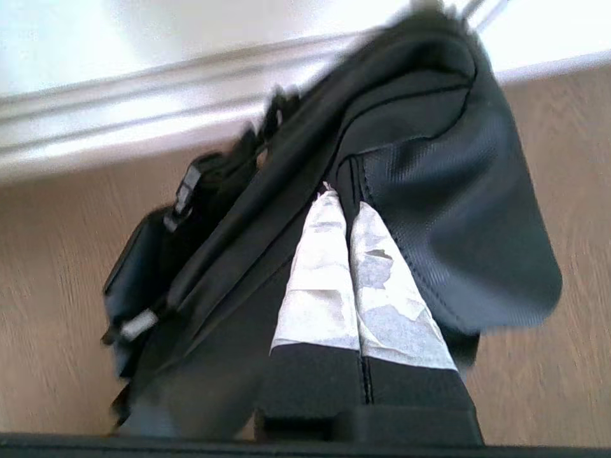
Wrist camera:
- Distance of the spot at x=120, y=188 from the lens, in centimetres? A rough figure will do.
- Approx. 69cm.
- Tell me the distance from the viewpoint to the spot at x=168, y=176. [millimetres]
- Approx. 677mm.
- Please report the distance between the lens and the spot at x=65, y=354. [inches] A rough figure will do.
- Approx. 27in.
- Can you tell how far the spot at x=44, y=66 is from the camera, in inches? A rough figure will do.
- Approx. 22in.
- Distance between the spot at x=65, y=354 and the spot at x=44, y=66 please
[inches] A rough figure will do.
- Approx. 18in.
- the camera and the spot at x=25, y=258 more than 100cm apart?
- No.
